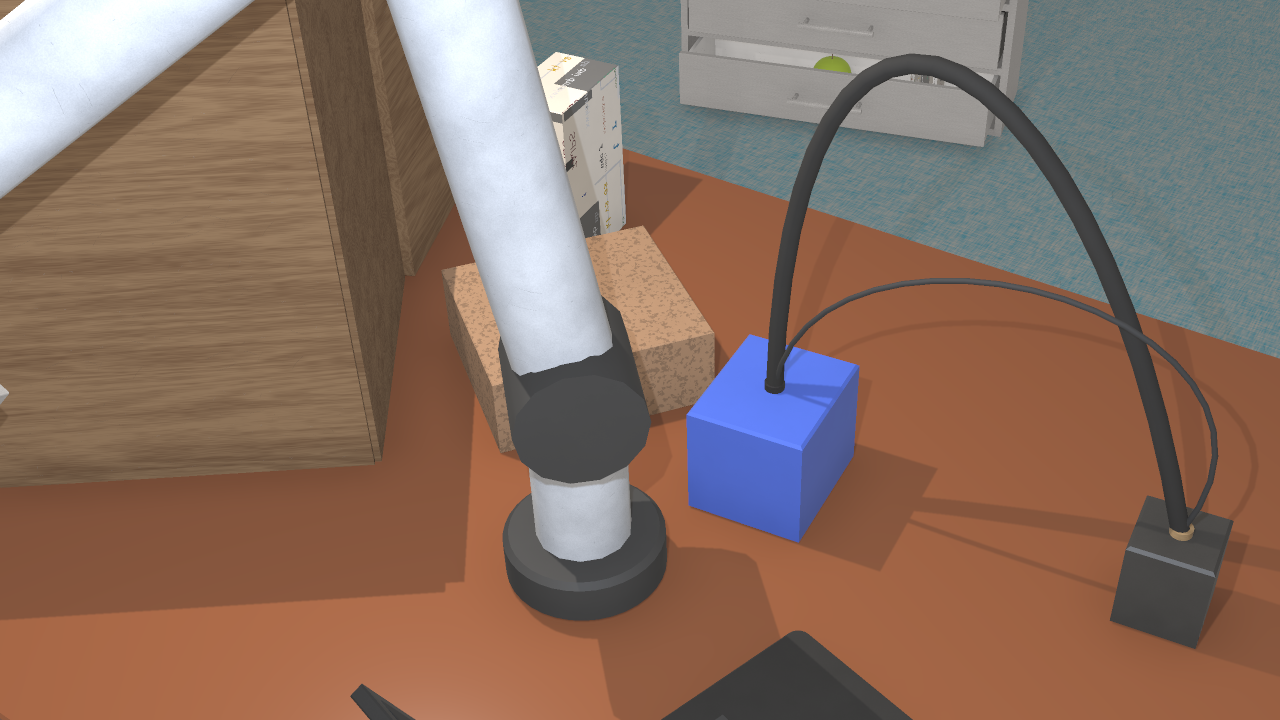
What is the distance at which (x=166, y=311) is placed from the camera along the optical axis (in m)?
1.01

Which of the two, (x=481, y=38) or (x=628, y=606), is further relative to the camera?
(x=628, y=606)

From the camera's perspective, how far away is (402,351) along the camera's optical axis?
3.979ft

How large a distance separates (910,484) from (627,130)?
194.7 cm

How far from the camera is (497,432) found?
43.25 inches

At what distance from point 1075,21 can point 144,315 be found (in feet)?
8.69

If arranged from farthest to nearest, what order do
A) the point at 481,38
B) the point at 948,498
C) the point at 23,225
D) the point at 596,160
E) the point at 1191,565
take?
the point at 596,160 → the point at 948,498 → the point at 23,225 → the point at 1191,565 → the point at 481,38

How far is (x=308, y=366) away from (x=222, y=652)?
0.20 m

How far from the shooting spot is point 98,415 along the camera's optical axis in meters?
1.06

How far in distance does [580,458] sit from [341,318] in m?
0.23

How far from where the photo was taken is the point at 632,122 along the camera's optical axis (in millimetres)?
2952

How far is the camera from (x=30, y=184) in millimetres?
948

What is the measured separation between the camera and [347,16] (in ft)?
3.52

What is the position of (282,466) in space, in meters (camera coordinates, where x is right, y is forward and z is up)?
(-0.261, 1.101, -0.078)

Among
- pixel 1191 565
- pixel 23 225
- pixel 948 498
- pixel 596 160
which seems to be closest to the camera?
pixel 1191 565

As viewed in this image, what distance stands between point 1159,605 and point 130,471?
71.5 centimetres

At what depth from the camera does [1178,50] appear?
310.8 centimetres

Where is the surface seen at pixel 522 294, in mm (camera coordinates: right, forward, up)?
(-65, 839, 36)

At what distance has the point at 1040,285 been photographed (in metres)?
1.25

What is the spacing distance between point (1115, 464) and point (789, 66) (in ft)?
6.16

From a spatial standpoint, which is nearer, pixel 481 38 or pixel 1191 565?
pixel 481 38

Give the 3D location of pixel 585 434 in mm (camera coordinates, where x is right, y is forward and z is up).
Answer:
(-32, 888, -44)
